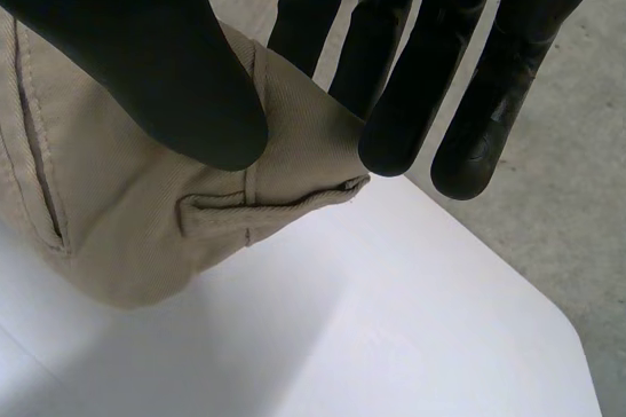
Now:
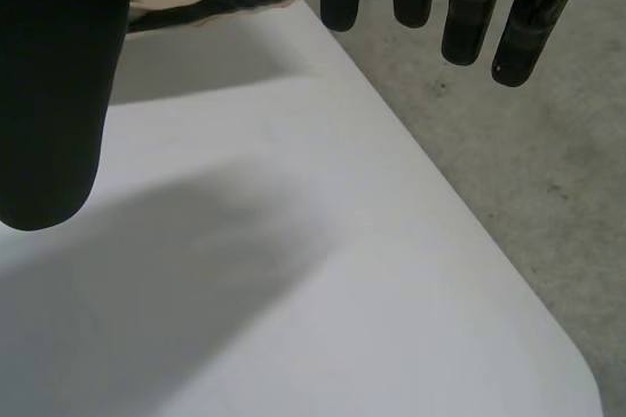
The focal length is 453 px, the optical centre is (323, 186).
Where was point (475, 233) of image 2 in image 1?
[438, 219]
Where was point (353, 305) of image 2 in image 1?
[319, 321]
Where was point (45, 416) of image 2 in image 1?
out of view
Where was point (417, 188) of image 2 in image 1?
[373, 191]
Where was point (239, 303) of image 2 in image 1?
[207, 346]
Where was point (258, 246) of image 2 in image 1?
[218, 289]
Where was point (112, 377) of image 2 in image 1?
out of view
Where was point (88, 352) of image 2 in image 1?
out of view
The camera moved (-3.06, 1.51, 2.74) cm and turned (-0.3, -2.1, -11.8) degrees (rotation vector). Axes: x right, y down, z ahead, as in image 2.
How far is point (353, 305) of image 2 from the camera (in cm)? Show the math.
Same point in image 1: (319, 321)
Lens distortion: small
Without the rotation = (319, 321) rotated by (0.3, 2.1, 11.8) degrees = (308, 316)
Parallax in x = 308 − 353 = -45 px
Pixels from centre = 308 − 323 = -15 px
Depth = (focal length × move right − pixels from centre × move ahead) / parallax = (453 × (-3.06) − (-15) × 2.74) / (-45) = (-1386.18 − (-41.1)) / (-45) = -1345.08 / (-45) = 29.9 cm
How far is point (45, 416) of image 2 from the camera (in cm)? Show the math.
Same point in image 1: out of view, so can't triangulate
Estimated depth ≈ 14.4 cm
